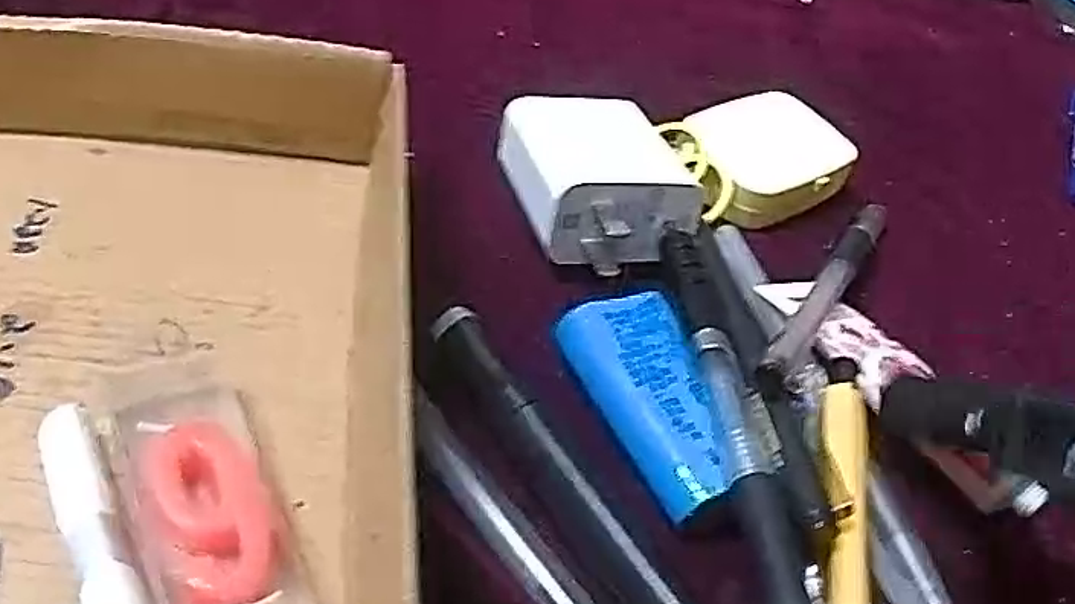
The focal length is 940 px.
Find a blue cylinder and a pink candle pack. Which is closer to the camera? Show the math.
Blue cylinder: at (657, 418), depth ≈ 23.0 cm
Pink candle pack: at (208, 510), depth ≈ 17.3 cm
Comparison: 17.3 < 23.0
Closer: pink candle pack
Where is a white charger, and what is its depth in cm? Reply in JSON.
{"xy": [596, 189], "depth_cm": 25.8}
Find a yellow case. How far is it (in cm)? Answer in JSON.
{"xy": [769, 159], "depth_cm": 32.0}
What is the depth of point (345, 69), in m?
0.247
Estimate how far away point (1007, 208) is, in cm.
39.6
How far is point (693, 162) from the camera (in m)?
0.312
